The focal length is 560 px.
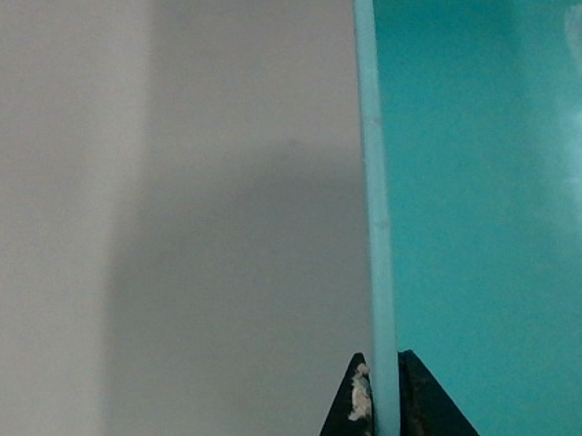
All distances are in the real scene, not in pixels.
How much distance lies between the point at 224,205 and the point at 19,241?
9.9cm

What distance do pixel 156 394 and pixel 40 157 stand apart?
0.460 ft

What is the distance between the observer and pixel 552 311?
0.18 m

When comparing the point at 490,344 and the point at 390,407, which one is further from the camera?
the point at 490,344

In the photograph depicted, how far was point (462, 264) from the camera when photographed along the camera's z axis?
0.623ft

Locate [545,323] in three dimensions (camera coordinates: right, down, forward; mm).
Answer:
(87, 36, 182)

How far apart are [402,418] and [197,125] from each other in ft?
0.80

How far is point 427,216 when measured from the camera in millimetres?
197

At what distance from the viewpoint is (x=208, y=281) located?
261mm

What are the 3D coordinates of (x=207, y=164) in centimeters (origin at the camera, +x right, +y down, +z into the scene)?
(-4.3, -2.7, 29.1)

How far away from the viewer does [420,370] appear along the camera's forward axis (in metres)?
0.09

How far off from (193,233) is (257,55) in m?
0.11

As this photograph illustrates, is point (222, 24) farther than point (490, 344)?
Yes

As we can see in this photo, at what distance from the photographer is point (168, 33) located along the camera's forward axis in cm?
33.0

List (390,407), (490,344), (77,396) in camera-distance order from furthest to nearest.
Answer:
(77,396), (490,344), (390,407)

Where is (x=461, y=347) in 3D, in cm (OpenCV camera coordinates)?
(5.7, 4.3, 18.0)

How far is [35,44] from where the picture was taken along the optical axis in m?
0.33

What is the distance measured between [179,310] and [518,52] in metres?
0.18

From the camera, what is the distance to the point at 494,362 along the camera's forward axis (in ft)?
0.58

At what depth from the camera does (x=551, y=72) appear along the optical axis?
8.53 inches

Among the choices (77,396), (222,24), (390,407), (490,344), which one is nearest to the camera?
(390,407)

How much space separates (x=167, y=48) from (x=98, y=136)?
6.6 centimetres

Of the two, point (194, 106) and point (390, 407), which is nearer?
point (390, 407)
